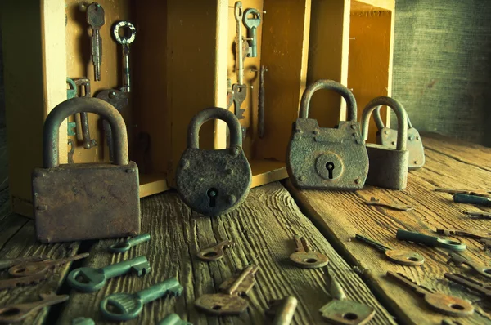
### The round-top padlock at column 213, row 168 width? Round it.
6 cm

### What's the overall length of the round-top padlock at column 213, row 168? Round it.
9 cm

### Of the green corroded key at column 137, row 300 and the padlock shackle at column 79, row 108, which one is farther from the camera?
the padlock shackle

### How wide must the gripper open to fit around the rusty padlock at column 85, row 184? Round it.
7 cm

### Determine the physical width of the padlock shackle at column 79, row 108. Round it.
6 cm

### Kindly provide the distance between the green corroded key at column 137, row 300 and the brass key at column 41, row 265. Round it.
9 cm

